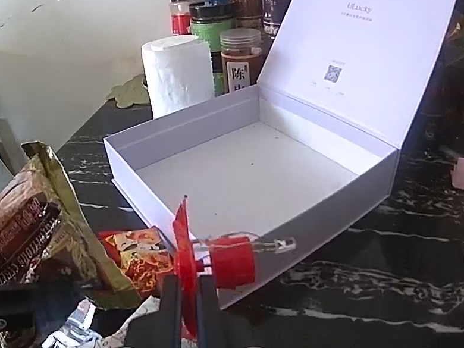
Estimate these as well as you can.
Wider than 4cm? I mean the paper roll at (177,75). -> yes
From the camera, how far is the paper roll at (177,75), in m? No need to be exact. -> about 0.43m
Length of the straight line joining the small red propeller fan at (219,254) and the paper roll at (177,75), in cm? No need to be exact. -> about 34cm
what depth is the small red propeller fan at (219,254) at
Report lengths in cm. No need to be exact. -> about 13cm
